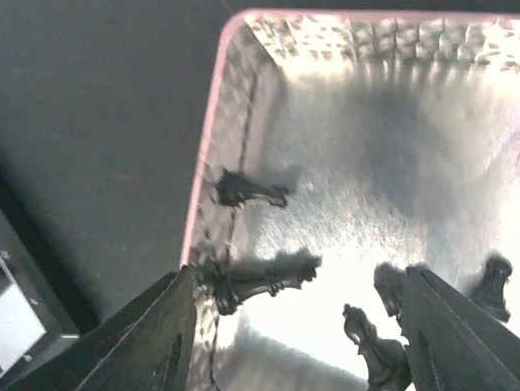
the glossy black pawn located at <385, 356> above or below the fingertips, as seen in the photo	below
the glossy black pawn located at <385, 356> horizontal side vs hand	right
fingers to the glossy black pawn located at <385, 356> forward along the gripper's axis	1.6 in
